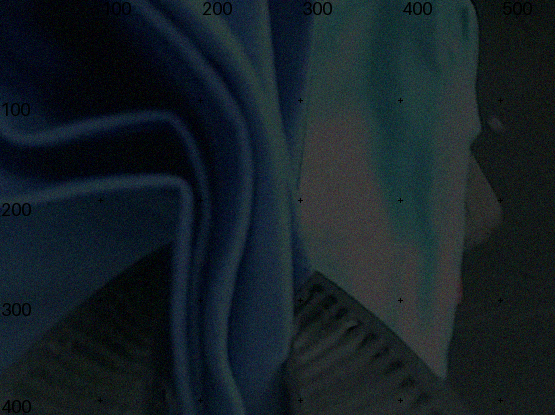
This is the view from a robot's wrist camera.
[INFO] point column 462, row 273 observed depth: 0.318m
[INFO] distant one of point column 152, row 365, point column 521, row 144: point column 521, row 144
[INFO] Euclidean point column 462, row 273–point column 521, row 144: 0.071m
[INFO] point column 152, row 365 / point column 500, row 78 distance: 0.277m
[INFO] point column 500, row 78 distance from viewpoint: 0.328m
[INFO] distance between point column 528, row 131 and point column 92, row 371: 0.287m
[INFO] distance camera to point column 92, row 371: 0.095m
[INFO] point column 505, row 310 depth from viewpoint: 0.323m
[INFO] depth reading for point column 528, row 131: 0.331m
